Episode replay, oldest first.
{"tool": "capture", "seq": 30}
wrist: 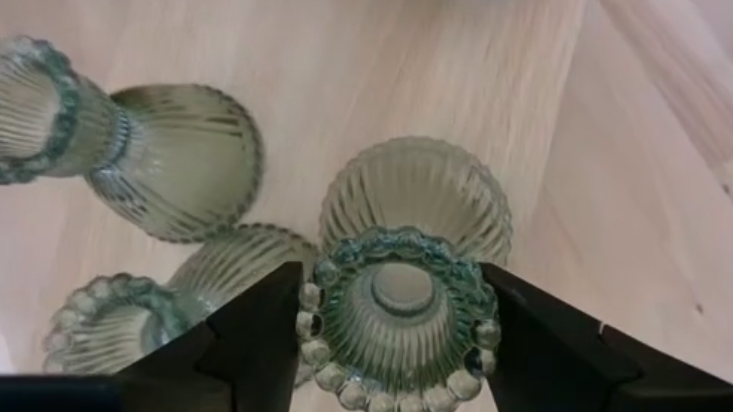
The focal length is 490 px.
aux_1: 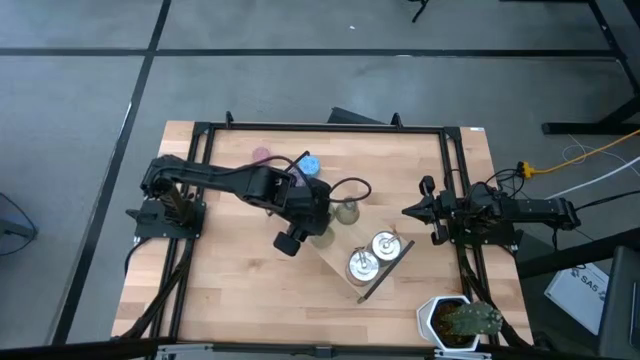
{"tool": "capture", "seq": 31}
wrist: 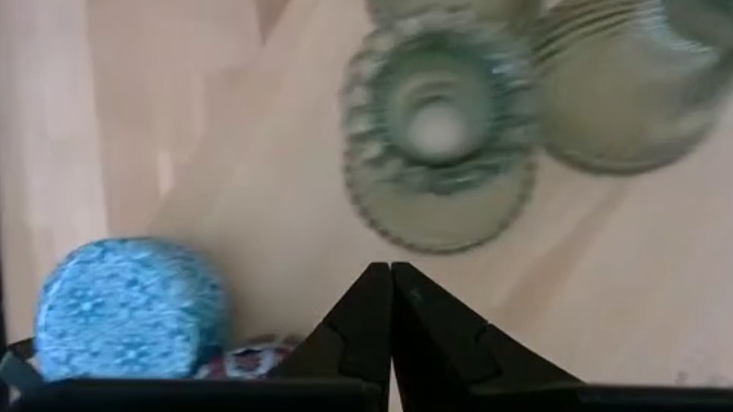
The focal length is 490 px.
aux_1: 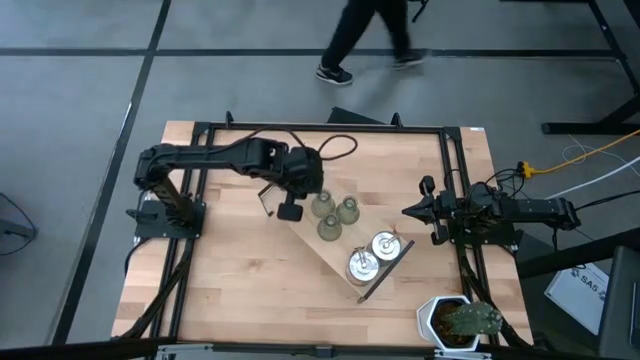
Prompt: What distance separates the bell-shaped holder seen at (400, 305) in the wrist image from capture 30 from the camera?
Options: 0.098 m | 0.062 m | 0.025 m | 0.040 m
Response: 0.098 m

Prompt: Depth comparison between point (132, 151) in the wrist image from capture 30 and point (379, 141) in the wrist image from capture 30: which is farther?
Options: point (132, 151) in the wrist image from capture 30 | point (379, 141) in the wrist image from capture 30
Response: point (379, 141) in the wrist image from capture 30

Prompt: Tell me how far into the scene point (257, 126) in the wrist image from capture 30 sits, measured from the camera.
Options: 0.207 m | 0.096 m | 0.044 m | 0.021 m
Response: 0.207 m

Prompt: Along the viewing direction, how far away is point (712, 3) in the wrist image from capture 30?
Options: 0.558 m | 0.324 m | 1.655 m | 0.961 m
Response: 0.324 m

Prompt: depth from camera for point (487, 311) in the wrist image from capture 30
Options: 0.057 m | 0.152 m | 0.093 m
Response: 0.093 m

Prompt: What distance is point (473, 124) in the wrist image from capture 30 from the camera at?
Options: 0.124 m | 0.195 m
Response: 0.195 m

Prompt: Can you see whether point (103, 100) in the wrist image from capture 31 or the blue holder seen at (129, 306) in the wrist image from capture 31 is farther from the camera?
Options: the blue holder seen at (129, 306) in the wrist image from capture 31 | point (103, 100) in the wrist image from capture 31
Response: point (103, 100) in the wrist image from capture 31

